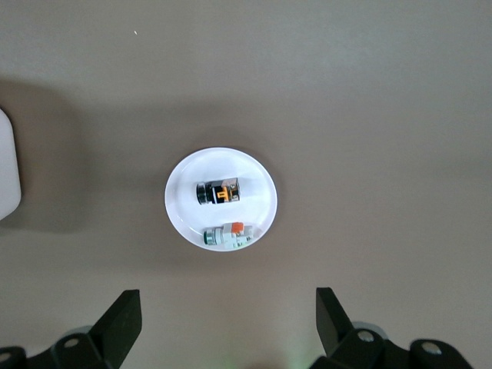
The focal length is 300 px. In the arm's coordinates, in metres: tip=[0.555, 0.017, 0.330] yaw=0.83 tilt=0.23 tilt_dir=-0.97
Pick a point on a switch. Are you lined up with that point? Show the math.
Switch: pixel (228, 234)
Spot straight below the gripper: (248, 157)
Offset right in the picture ≈ -0.034 m
Offset up in the picture ≈ -0.127 m
Picture right, in the arm's axes = (cos(yaw), sin(yaw)) = (cos(0.83), sin(0.83)) = (0.675, 0.738)
Picture up, in the arm's axes = (-sin(yaw), cos(yaw)) = (-0.738, 0.675)
Move = offset right · picture right + offset up · picture up = -0.034 · (0.675, 0.738) + (-0.127) · (-0.738, 0.675) = (0.071, -0.111) m
Goal = tip + move = (0.555, 0.017) + (0.071, -0.111) = (0.626, -0.094) m
Distance to move = √(0.071² + (-0.111)²) = 0.132 m
Lined up (within 0.02 m)? 0.132 ≥ 0.02, so no
